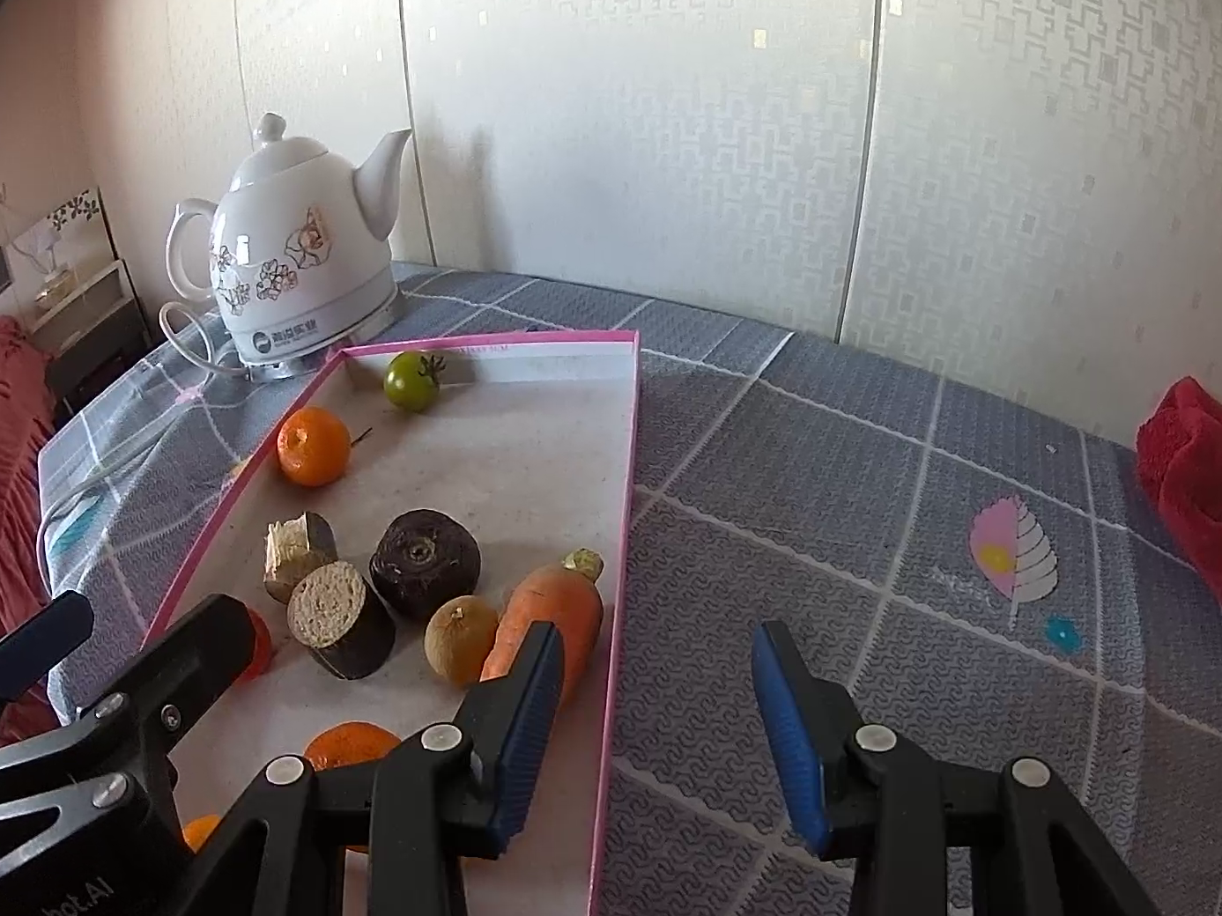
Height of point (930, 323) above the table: 3 cm
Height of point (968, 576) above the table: 0 cm
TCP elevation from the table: 5 cm
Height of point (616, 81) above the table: 16 cm
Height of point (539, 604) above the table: 3 cm
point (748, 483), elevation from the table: 0 cm
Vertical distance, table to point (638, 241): 4 cm
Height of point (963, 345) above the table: 2 cm
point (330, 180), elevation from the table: 12 cm
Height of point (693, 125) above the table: 13 cm
